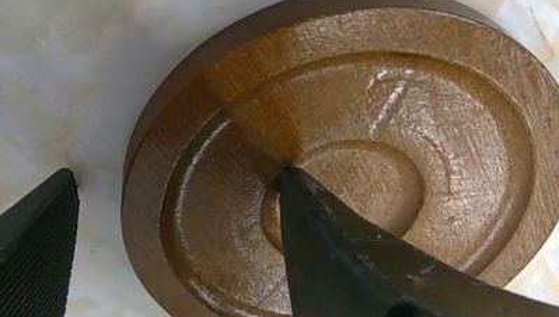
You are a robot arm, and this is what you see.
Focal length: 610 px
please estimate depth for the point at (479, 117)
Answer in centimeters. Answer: 14.7 centimeters.
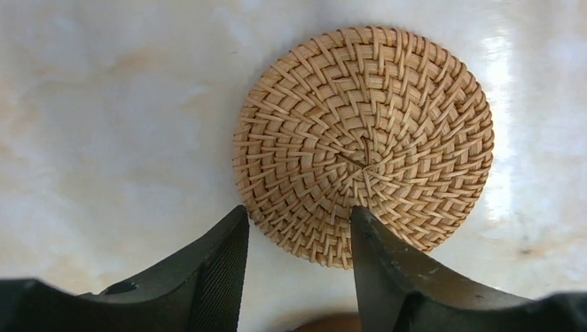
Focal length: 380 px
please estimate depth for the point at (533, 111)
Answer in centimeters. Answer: 14.3 centimeters.
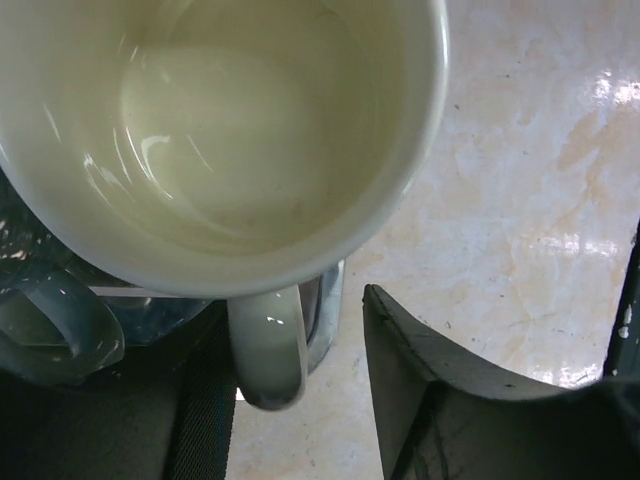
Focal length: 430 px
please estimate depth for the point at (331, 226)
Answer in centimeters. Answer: 9.3 centimeters.
